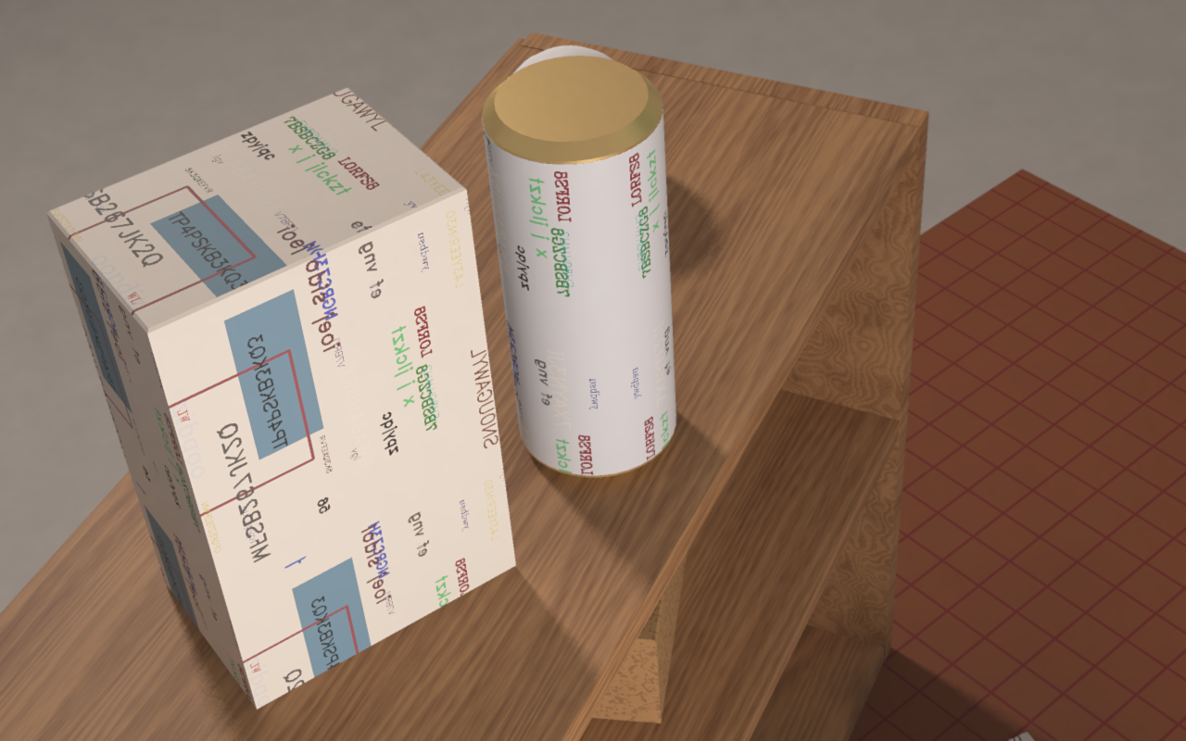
If you measured from the camera, would the spot at pixel (907, 476) or the spot at pixel (631, 105) be closer?
The spot at pixel (631, 105)

If you measured from the camera, would the can seen at (585, 261) or the spot at pixel (208, 395) be closer?
The spot at pixel (208, 395)

If you measured from the camera, would the spot at pixel (764, 730) or the box seen at (297, 383) be closer?
The box seen at (297, 383)

If you measured from the camera, would the spot at pixel (711, 709) or the spot at pixel (810, 387) be closer?
The spot at pixel (711, 709)

How far off is the can seen at (585, 261) from the box seen at (297, 383)? (in millimeters)
102 millimeters

